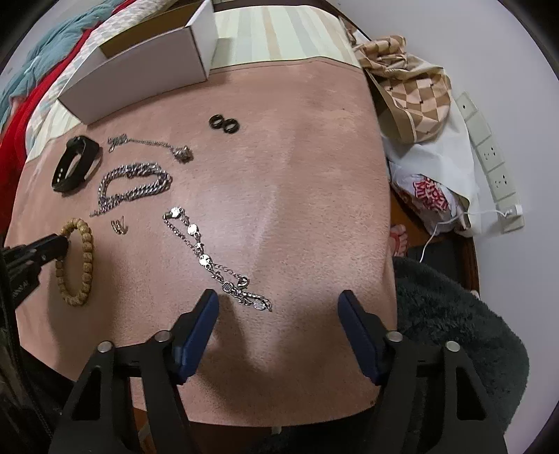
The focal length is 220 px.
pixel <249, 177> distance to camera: 14.5 cm
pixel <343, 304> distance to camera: 10.4 cm
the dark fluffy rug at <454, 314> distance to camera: 13.5 cm
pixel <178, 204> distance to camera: 14.2 cm
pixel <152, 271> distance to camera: 13.2 cm
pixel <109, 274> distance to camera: 13.2 cm
